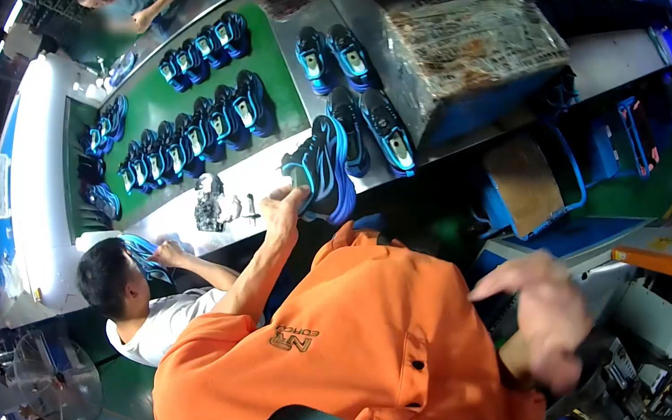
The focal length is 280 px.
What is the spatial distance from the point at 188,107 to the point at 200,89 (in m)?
0.09

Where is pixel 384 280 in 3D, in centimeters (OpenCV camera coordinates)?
(6.4, 9.2, 35.3)

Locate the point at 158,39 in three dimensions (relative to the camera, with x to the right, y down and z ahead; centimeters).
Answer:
(-92.6, -91.1, 102.6)

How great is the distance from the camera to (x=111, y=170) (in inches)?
42.82

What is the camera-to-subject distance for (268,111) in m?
0.86

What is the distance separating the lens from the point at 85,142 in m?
0.99

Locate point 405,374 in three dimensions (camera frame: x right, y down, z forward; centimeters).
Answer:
(6.1, 13.9, 19.9)

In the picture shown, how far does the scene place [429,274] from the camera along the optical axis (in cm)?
38.2

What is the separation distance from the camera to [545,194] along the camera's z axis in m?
0.86

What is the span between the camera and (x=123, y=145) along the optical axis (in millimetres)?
1076

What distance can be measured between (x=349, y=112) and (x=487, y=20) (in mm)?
441

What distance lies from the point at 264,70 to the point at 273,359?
950 millimetres

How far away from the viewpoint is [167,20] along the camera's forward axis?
100.5 cm

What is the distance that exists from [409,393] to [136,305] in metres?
0.78

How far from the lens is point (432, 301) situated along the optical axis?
32.3 cm

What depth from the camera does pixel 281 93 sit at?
876 millimetres
